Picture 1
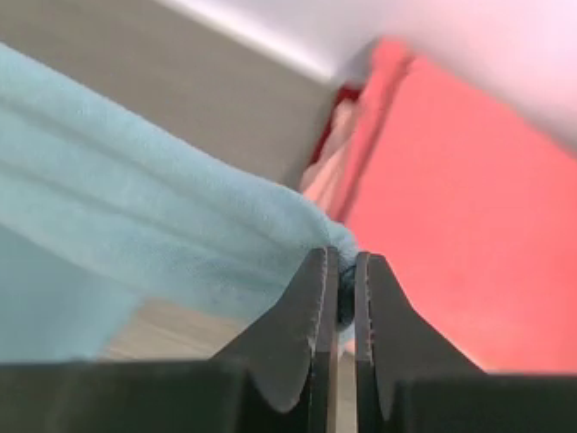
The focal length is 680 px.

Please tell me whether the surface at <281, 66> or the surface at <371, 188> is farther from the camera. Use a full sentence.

When the surface at <281, 66> and the surface at <371, 188> are compared by camera distance, the farther is the surface at <281, 66>.

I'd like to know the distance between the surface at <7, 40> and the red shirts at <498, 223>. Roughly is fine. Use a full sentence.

The red shirts at <498, 223> lie at a distance from the surface at <7, 40> of about 0.42m.

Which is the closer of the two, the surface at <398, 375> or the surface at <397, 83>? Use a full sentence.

Of the surface at <398, 375> and the surface at <397, 83>, nearest the camera position is the surface at <398, 375>.

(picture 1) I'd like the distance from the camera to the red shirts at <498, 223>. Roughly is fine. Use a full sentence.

The distance from the camera to the red shirts at <498, 223> is 0.51m.

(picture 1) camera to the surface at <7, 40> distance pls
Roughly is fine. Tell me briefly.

From the lens, the surface at <7, 40> is about 0.56m away.

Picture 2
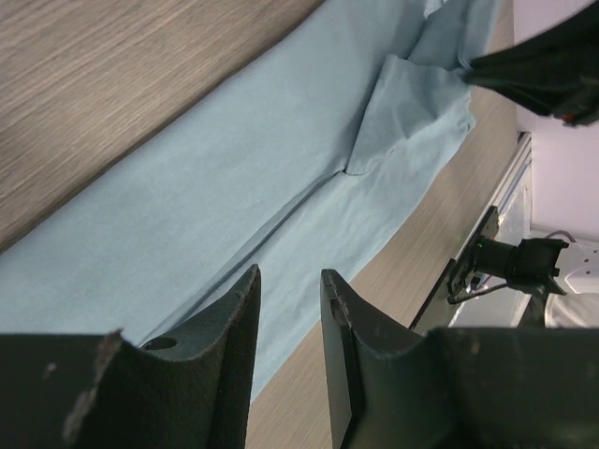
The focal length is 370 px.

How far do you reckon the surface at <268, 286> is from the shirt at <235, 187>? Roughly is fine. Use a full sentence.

Between the surface at <268, 286> and the shirt at <235, 187>, the distance is 0.10m.

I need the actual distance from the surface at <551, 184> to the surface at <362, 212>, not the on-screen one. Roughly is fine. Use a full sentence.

The surface at <362, 212> lies at a distance from the surface at <551, 184> of about 0.68m.

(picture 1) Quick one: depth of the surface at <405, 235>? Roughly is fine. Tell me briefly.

The surface at <405, 235> lies at roughly 0.49m from the camera.

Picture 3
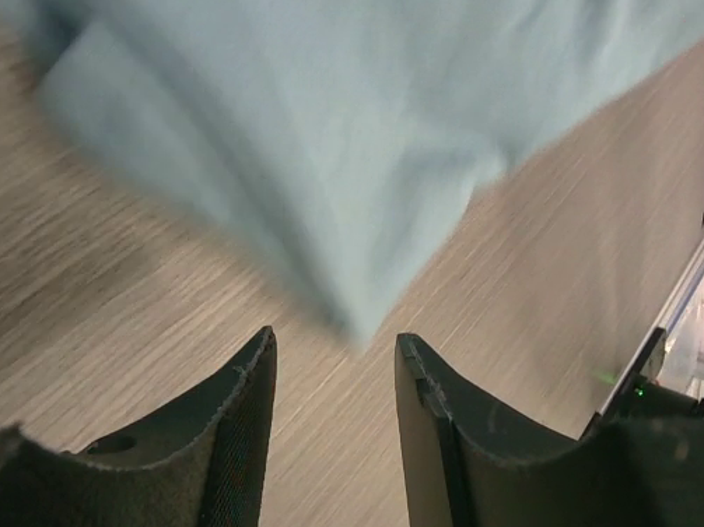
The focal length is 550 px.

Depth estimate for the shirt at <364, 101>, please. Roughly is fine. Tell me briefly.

The shirt at <364, 101> lies at roughly 0.21m from the camera.

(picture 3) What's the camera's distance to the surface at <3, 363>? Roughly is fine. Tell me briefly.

The surface at <3, 363> lies at roughly 0.14m from the camera.

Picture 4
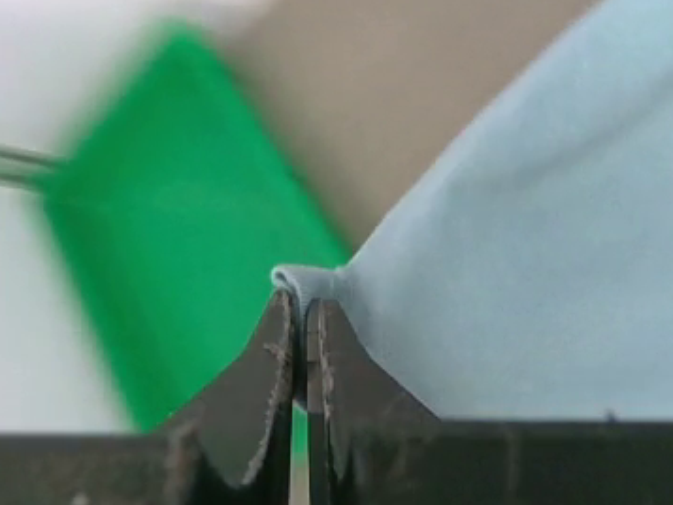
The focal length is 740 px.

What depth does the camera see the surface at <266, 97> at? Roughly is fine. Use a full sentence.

Relative to the camera, the surface at <266, 97> sits at a depth of 0.65m.

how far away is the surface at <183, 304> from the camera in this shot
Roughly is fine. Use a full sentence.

Looking through the camera, the surface at <183, 304> is about 0.68m away.

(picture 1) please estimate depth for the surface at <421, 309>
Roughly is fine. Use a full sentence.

The surface at <421, 309> has a depth from the camera of 0.47m.

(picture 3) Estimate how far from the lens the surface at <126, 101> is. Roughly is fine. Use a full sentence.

The estimated depth of the surface at <126, 101> from the camera is 0.15m.

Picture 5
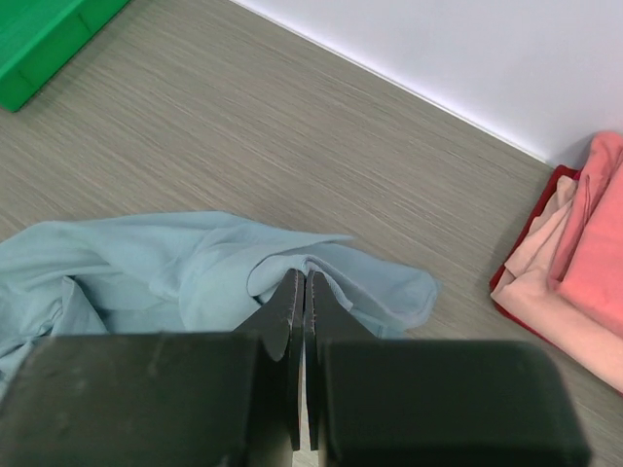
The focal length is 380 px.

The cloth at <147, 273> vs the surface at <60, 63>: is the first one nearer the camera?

Yes.

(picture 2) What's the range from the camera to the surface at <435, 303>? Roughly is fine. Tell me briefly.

The surface at <435, 303> is at a depth of 0.60m.

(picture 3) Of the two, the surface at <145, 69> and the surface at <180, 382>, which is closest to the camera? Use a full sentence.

Measured from the camera, the closer of the surface at <145, 69> and the surface at <180, 382> is the surface at <145, 69>.

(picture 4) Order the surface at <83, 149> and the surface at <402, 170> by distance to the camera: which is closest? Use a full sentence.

When the surface at <83, 149> and the surface at <402, 170> are compared by distance to the camera, the closer is the surface at <402, 170>.

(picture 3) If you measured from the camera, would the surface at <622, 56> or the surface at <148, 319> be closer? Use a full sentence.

Looking at the surface at <622, 56> and the surface at <148, 319>, the camera sits closer to the surface at <148, 319>.

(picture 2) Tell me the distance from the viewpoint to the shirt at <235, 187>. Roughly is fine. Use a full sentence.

In camera coordinates, the shirt at <235, 187> has a depth of 0.28m.

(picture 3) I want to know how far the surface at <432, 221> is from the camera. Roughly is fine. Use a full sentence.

Relative to the camera, the surface at <432, 221> sits at a depth of 0.26m.

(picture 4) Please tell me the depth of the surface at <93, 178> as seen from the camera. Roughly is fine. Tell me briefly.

The surface at <93, 178> sits 0.74m from the camera.

